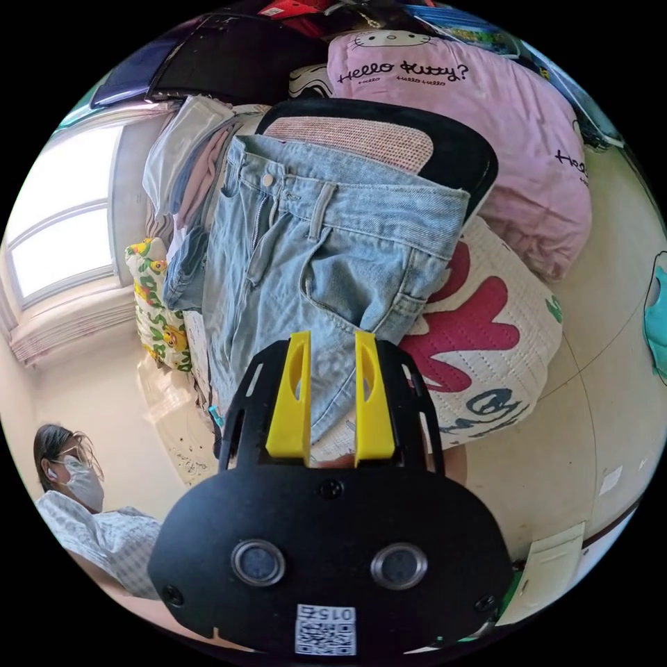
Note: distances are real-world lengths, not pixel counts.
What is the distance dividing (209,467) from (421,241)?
213.5 centimetres

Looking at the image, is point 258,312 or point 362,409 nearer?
point 362,409

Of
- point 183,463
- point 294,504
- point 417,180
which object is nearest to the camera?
point 294,504

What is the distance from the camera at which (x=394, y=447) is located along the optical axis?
0.060 metres

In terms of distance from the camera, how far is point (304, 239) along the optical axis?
187 mm

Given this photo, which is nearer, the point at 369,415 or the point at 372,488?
the point at 372,488

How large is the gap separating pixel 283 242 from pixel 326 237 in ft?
0.232

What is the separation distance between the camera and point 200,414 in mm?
1442

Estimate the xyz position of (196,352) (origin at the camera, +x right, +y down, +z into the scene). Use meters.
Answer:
(-0.834, 0.088, 1.037)

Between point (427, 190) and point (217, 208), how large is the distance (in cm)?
40.3

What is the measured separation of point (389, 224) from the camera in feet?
0.399

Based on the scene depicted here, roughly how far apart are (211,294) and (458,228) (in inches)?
21.65

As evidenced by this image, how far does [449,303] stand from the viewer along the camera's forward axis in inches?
5.26

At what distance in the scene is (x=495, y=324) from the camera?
0.382 ft

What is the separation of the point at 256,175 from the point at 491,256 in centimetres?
29.3

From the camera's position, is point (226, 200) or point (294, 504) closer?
point (294, 504)

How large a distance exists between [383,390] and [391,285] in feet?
0.259

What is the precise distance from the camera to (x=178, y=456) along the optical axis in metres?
1.293

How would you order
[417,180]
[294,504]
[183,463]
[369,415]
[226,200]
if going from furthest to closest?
[183,463] > [226,200] > [417,180] > [369,415] > [294,504]

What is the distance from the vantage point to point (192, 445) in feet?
4.585

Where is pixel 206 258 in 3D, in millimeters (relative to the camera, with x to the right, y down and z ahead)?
(-327, -208, 424)

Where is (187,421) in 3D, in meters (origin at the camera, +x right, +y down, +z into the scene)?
(-1.381, 0.798, 1.483)

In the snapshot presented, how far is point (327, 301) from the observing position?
176 millimetres
